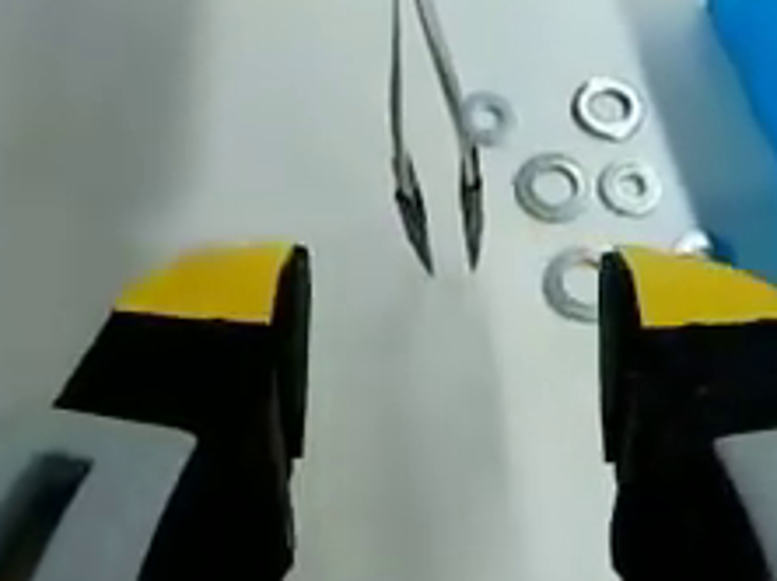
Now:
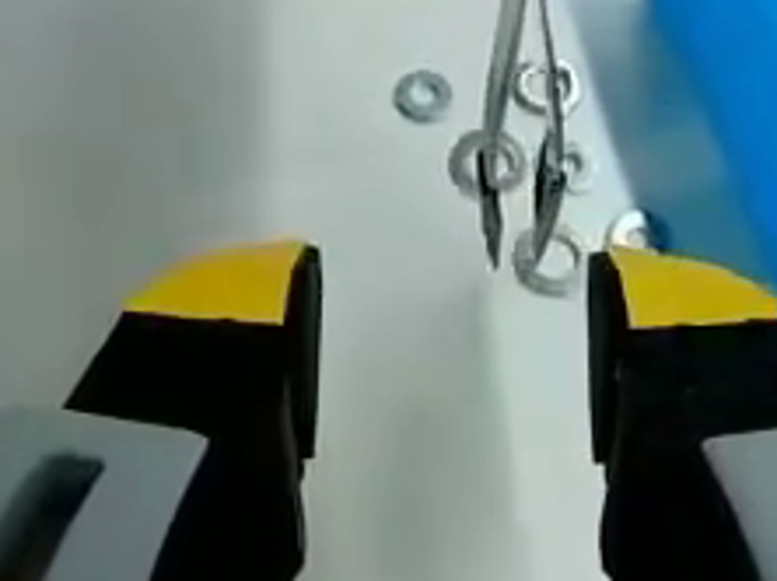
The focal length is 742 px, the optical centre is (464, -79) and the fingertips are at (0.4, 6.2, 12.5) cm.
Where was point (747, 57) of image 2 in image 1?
out of view
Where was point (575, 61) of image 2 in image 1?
[634, 82]
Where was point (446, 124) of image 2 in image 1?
[507, 147]
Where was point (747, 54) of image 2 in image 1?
out of view
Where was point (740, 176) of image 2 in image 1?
out of view
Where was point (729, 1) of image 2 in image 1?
out of view
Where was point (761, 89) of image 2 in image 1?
out of view
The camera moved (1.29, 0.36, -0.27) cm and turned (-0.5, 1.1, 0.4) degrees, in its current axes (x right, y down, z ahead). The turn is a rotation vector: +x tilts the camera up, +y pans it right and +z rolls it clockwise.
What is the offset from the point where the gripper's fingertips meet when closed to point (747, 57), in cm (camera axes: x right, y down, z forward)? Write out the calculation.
Match in image 1: out of view, so can't triangulate
Depth ≈ 16.9 cm
Right of the camera ≈ 6.9 cm
Down from the camera ≈ 3.3 cm
Offset = (right, down, depth) − fingertips = (6.9, 3.3, 16.9) − (0.4, 6.2, 12.5) = (6.5, -2.9, 4.4) cm
Between the fingers? no
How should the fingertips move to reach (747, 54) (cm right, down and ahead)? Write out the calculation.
Match in image 1: out of view, so can't triangulate
Depth ≈ 16.9 cm
Right of the camera ≈ 6.9 cm
Down from the camera ≈ 3.2 cm
Offset = (right, down, depth) − fingertips = (6.9, 3.2, 16.9) − (0.4, 6.2, 12.5) = (6.5, -3.0, 4.4) cm
Between the fingers? no
